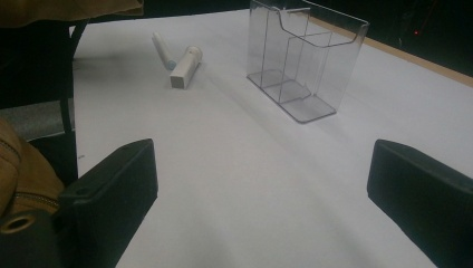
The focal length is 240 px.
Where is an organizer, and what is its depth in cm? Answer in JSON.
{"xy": [299, 68], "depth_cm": 24.1}
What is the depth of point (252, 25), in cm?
29.3
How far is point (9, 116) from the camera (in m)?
1.34
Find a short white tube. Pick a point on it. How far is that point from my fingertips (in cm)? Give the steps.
Where the fingertips would meet: at (255, 147), depth: about 11.2 cm
Short white tube: at (183, 73), depth: about 31.0 cm
Ahead = object depth - fingertip depth = 31.0 - 11.2 = 19.8 cm
Right of the fingertips: about -7.7 cm
Down from the fingertips: about -8.4 cm
Distance = sqrt(ahead^2 + right^2 + down^2) = sqrt(19.8^2 + (-7.7)^2 + (-8.4)^2) = 22.8 cm
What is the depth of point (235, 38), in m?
0.47
